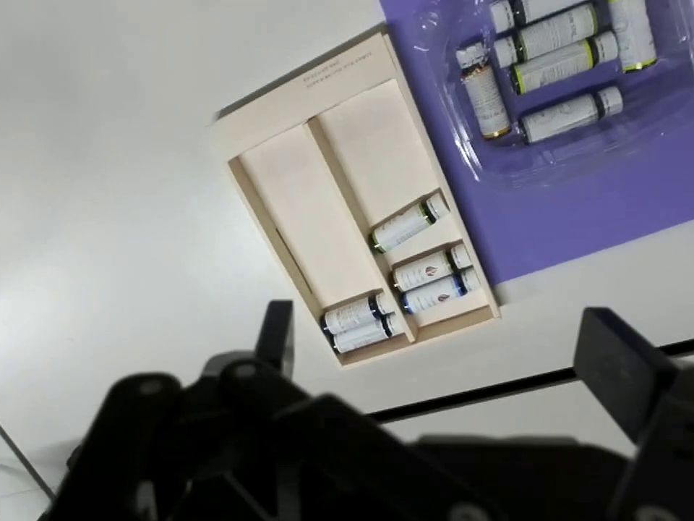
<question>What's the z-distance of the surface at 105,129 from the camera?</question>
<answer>52.6cm</answer>
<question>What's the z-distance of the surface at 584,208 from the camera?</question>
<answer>48.5cm</answer>
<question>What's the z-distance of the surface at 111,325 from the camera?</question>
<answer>62.6cm</answer>
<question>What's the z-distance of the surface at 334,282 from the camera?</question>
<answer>55.2cm</answer>
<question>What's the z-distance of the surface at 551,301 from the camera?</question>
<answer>52.7cm</answer>
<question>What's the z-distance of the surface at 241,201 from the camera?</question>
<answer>51.4cm</answer>
